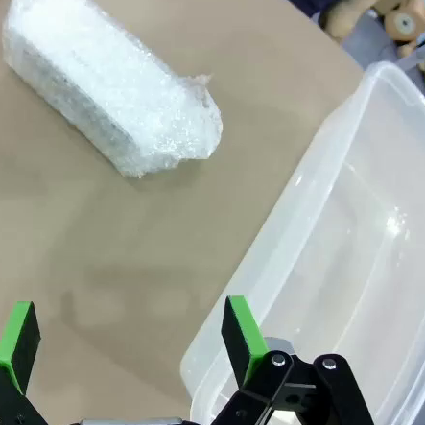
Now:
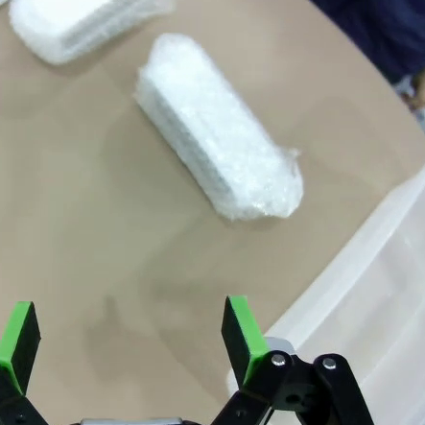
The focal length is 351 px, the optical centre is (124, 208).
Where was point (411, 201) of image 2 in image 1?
[356, 117]
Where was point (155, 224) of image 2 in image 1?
[51, 202]
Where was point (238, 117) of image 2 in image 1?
[124, 49]
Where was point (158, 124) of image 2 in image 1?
[35, 83]
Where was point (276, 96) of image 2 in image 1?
[173, 35]
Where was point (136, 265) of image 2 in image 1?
[38, 256]
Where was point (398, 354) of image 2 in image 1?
[372, 298]
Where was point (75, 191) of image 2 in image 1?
out of view
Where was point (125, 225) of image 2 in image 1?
[15, 211]
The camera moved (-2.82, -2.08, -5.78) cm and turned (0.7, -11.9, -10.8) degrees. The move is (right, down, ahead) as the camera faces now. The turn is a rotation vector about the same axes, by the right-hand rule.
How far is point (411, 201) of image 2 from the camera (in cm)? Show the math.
Match in image 1: (356, 117)
Lens distortion: too large to triangulate
Depth by eye ≈ 22.3 cm
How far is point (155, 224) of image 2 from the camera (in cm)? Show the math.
Match in image 1: (51, 202)
Lens distortion: small
Without the rotation = (51, 202) rotated by (-0.7, 11.9, 10.8) degrees = (126, 200)
Parallax in x = 126 - 155 = -29 px
Pixels from centre = 126 - 124 = 2 px
Depth = (focal length * move right - pixels from centre * move ahead) / parallax = (351 * (-2.82) - 2 * (-5.78)) / (-29) = (-989.82 - (-11.56)) / (-29) = -978.26 / (-29) = 33.7 cm
